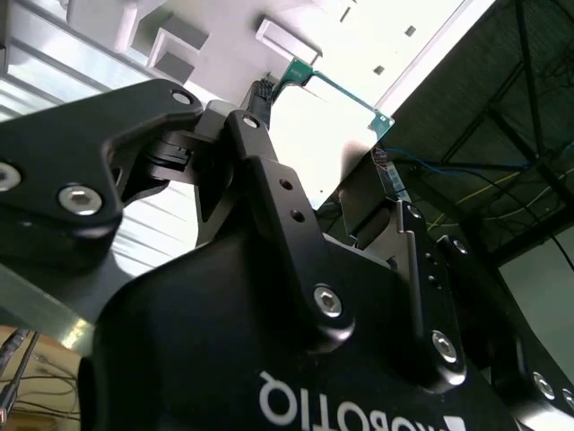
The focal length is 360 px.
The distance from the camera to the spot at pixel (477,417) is 7.8 cm.
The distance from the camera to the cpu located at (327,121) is 14.6 cm.
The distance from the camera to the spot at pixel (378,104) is 34.9 cm.
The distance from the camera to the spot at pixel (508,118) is 120.6 cm.
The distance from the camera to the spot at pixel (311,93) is 14.0 cm.
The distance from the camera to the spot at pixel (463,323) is 11.3 cm.
